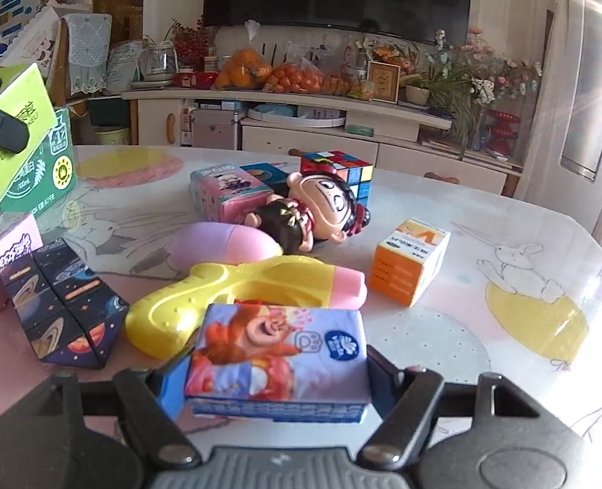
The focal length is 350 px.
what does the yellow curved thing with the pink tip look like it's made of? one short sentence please it looks like it's made of shiny plastic.
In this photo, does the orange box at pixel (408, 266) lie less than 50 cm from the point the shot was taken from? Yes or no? yes
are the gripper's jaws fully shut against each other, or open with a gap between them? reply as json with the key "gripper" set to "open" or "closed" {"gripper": "open"}
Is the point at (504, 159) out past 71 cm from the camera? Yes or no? yes
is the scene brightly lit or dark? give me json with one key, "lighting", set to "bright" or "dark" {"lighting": "bright"}
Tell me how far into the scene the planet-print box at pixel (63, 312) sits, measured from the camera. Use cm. 14.4 cm
